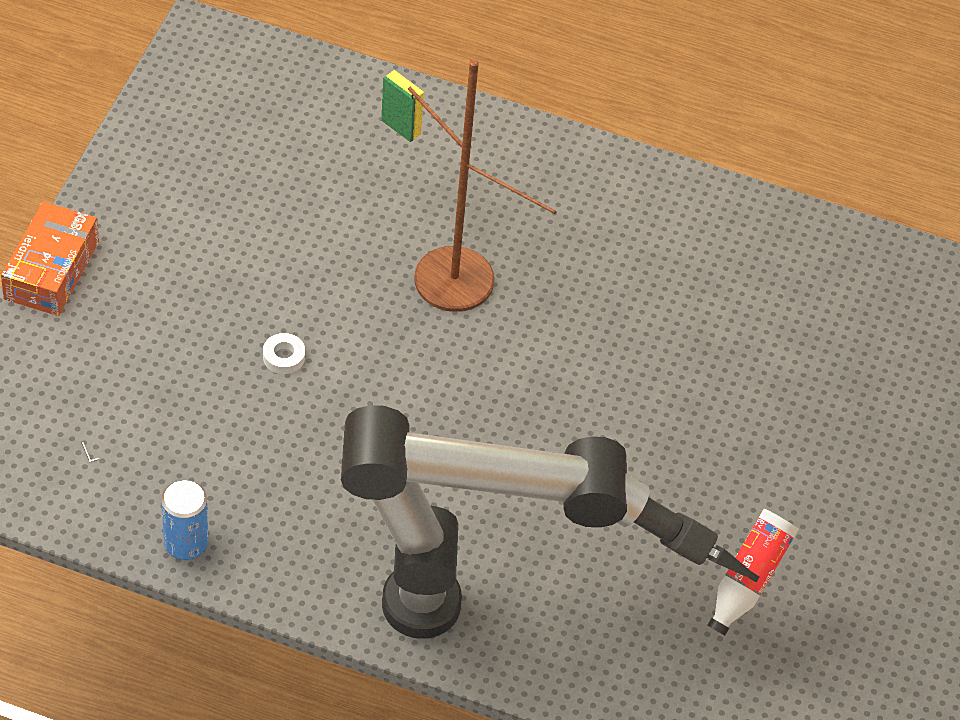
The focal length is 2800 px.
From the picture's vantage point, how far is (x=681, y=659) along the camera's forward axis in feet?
13.469

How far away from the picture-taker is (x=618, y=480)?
12.875 feet

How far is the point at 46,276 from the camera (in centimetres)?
437.0

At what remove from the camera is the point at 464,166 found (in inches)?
167.70

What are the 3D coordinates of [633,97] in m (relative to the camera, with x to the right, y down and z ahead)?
(0.330, -0.565, 6.033)

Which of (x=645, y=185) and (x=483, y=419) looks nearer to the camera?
(x=483, y=419)

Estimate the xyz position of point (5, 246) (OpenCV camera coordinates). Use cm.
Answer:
(-96.2, -23.0, 568.2)

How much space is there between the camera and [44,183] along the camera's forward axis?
18.985 ft

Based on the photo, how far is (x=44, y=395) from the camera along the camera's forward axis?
4.313m

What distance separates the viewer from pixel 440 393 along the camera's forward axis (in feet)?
14.315

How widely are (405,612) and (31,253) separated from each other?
859 millimetres

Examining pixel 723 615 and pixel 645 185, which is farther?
pixel 645 185

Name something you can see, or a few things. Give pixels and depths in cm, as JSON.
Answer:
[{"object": "box", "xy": [50, 258], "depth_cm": 439.2}]

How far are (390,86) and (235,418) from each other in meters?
0.562

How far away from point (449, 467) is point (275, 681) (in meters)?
1.408

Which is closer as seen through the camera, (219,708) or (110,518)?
(110,518)

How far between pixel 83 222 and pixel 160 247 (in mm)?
135

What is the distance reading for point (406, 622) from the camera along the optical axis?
13.363 ft
